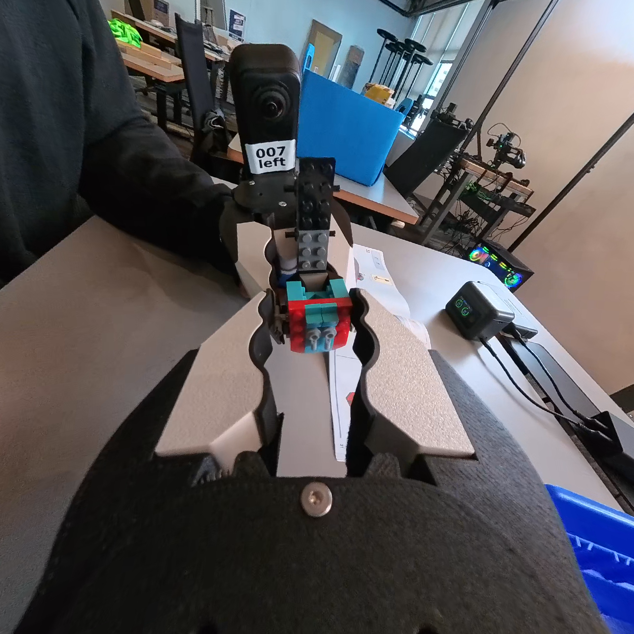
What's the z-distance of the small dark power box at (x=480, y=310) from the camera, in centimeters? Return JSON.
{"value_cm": 37.9}
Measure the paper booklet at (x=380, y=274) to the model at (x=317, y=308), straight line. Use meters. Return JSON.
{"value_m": 0.338}
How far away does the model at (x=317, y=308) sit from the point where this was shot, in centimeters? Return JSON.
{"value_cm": 13.0}
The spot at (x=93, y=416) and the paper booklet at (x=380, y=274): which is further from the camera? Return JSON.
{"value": "paper booklet at (x=380, y=274)"}
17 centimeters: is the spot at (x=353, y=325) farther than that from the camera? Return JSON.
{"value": false}
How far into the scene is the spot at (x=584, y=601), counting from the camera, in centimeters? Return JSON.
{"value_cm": 4.3}
